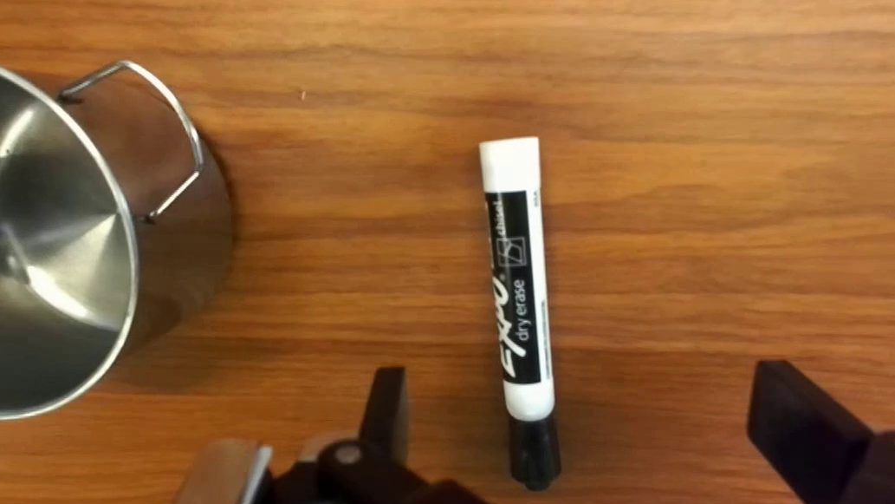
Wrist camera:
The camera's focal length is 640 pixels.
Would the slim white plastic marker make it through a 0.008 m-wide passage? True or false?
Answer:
False.
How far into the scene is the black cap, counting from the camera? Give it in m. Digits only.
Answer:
0.240
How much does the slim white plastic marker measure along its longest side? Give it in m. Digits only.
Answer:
0.130
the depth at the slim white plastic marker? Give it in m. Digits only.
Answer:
0.219
